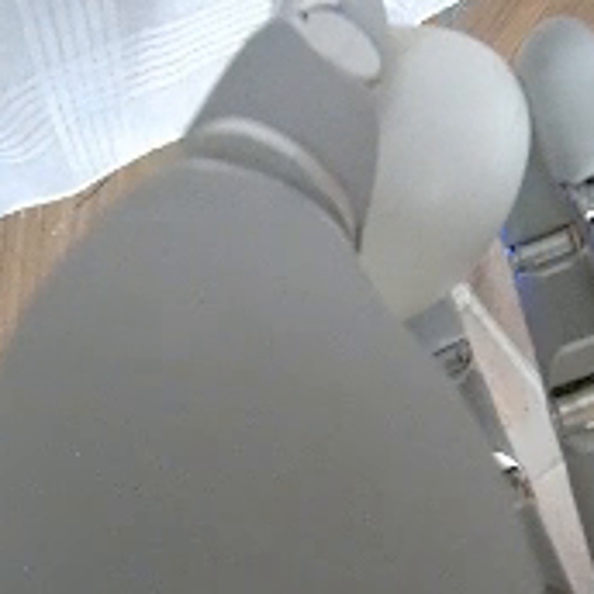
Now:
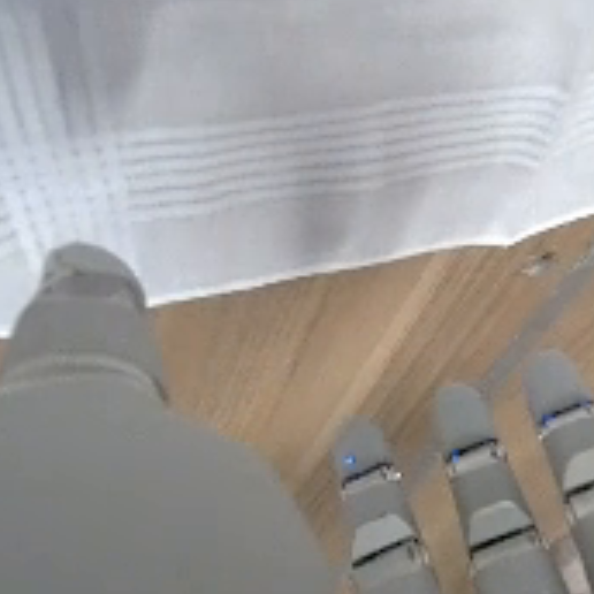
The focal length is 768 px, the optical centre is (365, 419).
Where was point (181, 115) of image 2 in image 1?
[162, 17]
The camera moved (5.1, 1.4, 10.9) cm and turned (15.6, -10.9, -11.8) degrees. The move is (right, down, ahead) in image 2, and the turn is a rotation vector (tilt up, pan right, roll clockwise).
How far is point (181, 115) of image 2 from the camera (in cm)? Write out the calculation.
In image 1: (162, 17)
Lens distortion: small, but non-square pixels can throw off triangulation
Depth ≈ 19.9 cm
